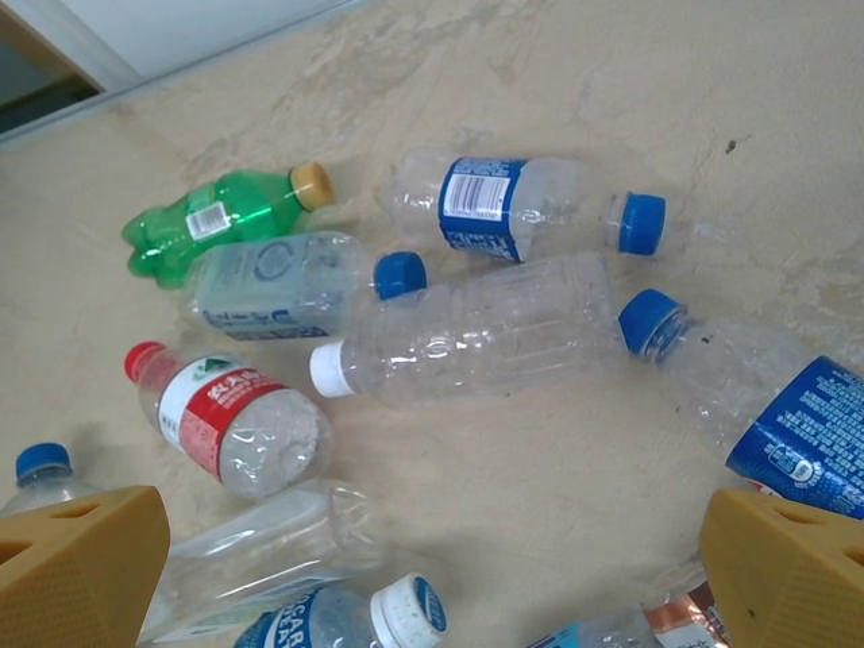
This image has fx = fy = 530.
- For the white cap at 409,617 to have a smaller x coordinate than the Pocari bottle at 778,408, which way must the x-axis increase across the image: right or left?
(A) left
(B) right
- B
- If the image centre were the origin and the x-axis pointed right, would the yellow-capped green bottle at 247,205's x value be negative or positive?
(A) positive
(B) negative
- B
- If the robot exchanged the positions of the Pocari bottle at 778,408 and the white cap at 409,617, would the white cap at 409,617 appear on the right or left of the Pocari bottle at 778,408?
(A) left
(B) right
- B
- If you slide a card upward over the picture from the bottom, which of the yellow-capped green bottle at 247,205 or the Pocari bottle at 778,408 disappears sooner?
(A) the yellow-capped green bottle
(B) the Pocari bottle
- B
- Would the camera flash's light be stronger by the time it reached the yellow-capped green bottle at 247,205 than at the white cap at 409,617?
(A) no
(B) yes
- A
